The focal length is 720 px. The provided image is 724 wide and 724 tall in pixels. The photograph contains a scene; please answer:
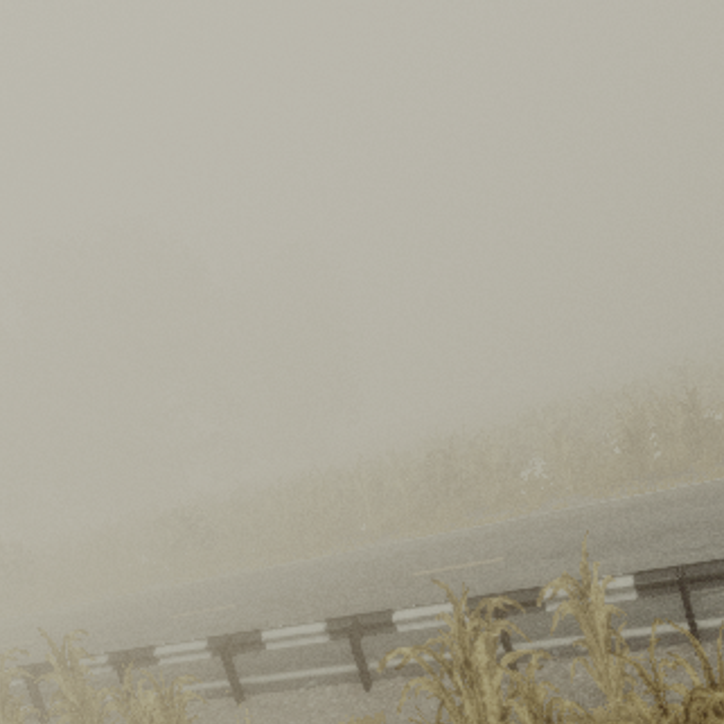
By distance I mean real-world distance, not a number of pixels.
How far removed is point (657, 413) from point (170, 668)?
12.7 m

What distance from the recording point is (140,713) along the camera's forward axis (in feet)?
26.5

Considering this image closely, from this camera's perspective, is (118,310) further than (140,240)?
No

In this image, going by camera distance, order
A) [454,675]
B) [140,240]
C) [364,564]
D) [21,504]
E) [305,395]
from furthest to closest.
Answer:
[305,395], [140,240], [21,504], [364,564], [454,675]

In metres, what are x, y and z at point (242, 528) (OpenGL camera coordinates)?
(-3.67, -5.32, -22.16)

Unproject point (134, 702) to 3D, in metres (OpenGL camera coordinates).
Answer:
(-2.58, -3.90, -7.89)

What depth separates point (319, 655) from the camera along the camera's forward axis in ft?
33.3

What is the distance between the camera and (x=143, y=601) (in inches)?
720

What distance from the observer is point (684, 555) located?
9.54 metres

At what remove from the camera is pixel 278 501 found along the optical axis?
72.7 ft

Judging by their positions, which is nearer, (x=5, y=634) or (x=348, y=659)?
(x=348, y=659)

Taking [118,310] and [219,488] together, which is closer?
[118,310]

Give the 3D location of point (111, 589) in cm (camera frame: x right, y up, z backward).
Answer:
(-798, -744, -2289)

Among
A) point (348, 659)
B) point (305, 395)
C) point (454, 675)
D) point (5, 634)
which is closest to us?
point (454, 675)

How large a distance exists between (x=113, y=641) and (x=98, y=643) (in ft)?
1.52

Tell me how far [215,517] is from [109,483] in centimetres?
2444
